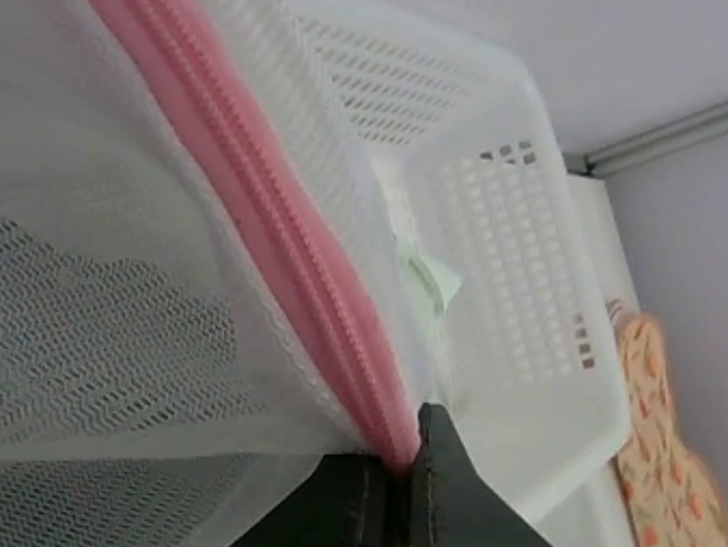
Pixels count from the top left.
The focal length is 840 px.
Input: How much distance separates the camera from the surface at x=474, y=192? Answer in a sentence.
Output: Looking through the camera, the surface at x=474, y=192 is about 59.0 centimetres away.
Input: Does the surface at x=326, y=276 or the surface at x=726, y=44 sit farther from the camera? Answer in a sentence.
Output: Comparing the surface at x=326, y=276 with the surface at x=726, y=44, the object at greater depth is the surface at x=726, y=44.
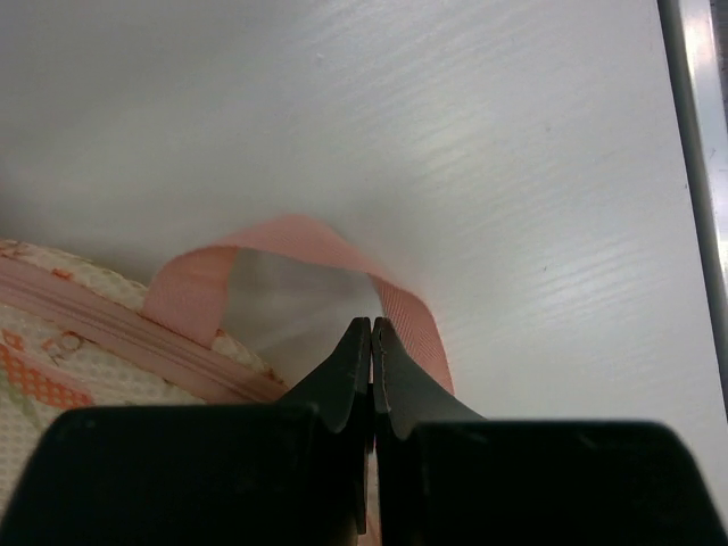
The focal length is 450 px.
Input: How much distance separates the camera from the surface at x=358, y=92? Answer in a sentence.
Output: Looking through the camera, the surface at x=358, y=92 is about 14.2 centimetres away.
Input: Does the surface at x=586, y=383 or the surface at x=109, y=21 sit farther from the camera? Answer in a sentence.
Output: Comparing the surface at x=586, y=383 with the surface at x=109, y=21, the object at greater depth is the surface at x=586, y=383.
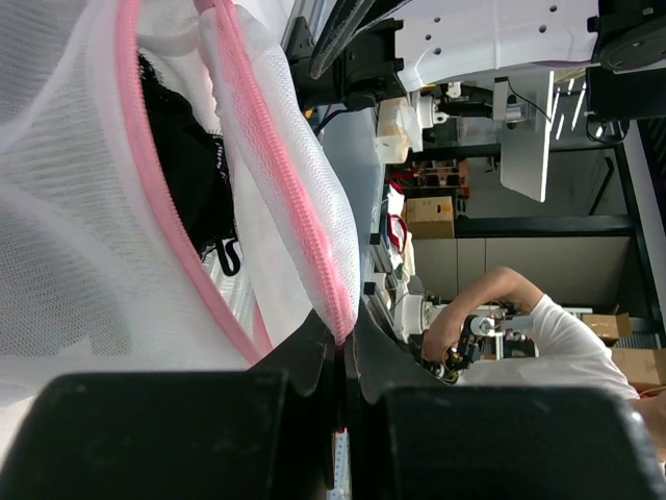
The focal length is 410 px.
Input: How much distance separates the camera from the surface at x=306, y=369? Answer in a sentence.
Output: Looking through the camera, the surface at x=306, y=369 is about 7.9 centimetres away.
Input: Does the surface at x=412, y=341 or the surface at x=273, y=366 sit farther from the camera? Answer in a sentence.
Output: Comparing the surface at x=412, y=341 with the surface at x=273, y=366, the object at greater depth is the surface at x=412, y=341.
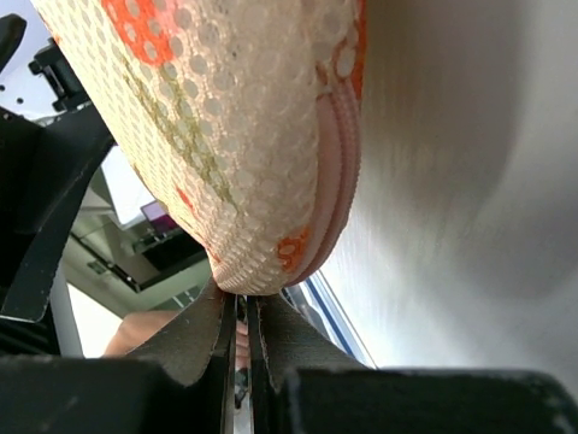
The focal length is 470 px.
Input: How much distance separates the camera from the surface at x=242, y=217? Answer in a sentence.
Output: Looking through the camera, the surface at x=242, y=217 is about 8.6 centimetres away.
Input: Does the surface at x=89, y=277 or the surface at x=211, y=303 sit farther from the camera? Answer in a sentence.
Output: Comparing the surface at x=89, y=277 with the surface at x=211, y=303, the object at greater depth is the surface at x=89, y=277.
